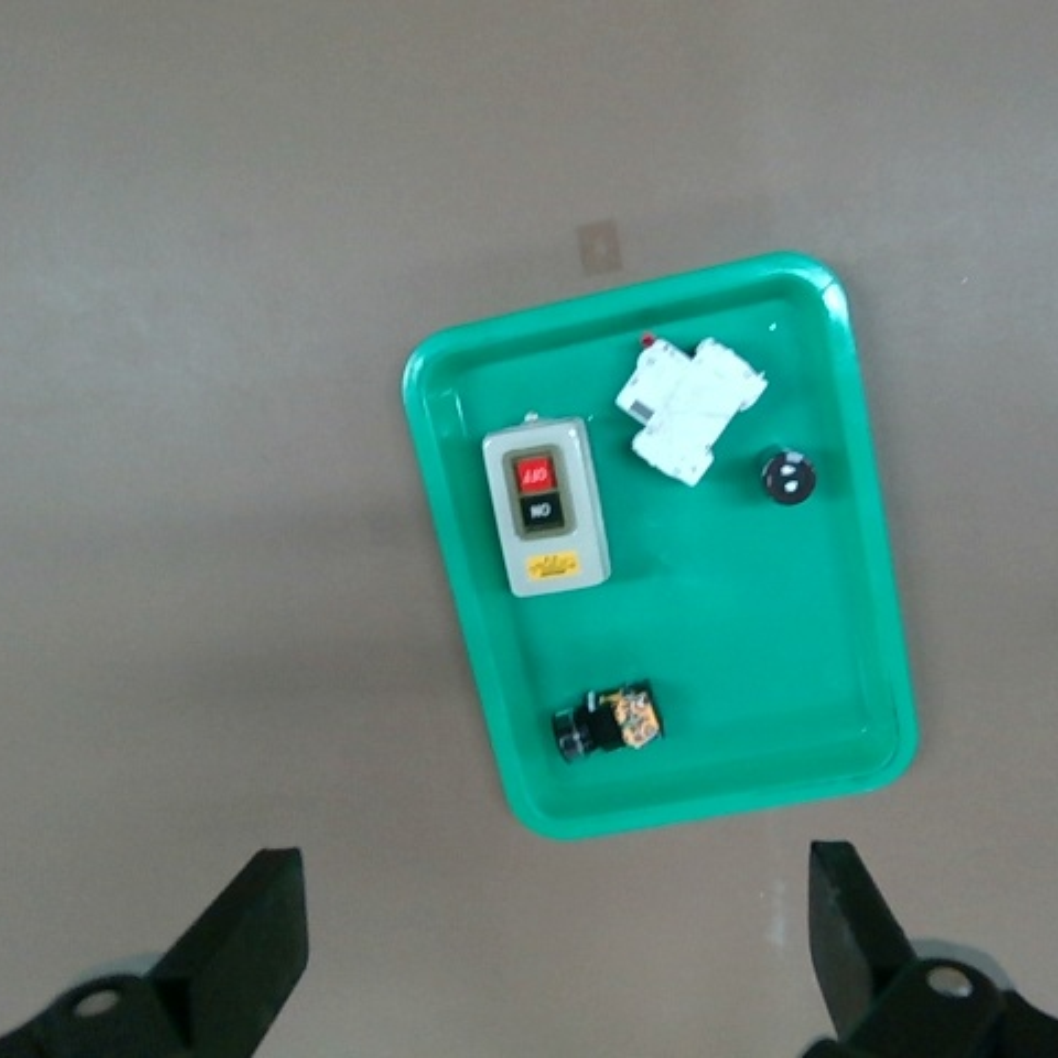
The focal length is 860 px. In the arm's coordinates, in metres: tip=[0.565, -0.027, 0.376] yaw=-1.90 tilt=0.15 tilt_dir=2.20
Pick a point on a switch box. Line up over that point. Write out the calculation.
Switch box: at (547, 508)
Going straight down, the gripper lands at: (651, 509)
Offset right in the image ≈ -0.056 m
Offset up in the image ≈ 0.010 m
Image right, in the arm's axes = (cos(yaw), sin(yaw)) = (cos(-1.90), sin(-1.90)) = (-0.323, -0.946)
Image up, in the arm's axes = (-sin(yaw), cos(yaw)) = (0.946, -0.323)
Move = offset right × image right + offset up × image up = -0.056 × (-0.323, -0.946) + 0.010 × (0.946, -0.323) = (0.028, 0.050) m
Target = tip + move = (0.565, -0.027) + (0.028, 0.050) = (0.593, 0.023) m
Distance to move = √(0.028² + 0.050²) = 0.057 m
Lined up before moving (within 0.02 m)? 0.057 ≥ 0.02, so no
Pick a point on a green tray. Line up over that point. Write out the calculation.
Green tray: at (871, 549)
Going straight down, the gripper lands at: (651, 509)
Offset right in the image ≈ 0.130 m
Offset up in the image ≈ -0.020 m
Image right, in the arm's axes = (cos(yaw), sin(yaw)) = (cos(-1.90), sin(-1.90)) = (-0.323, -0.946)
Image up, in the arm's axes = (-sin(yaw), cos(yaw)) = (0.946, -0.323)
Move = offset right × image right + offset up × image up = 0.130 × (-0.323, -0.946) + (-0.020) × (0.946, -0.323) = (-0.061, -0.117) m
Target = tip + move = (0.565, -0.027) + (-0.061, -0.117) = (0.504, -0.144) m
Distance to move = √((-0.061)² + (-0.117)²) = 0.132 m
Lined up before moving (within 0.02 m)? 0.132 ≥ 0.02, so no
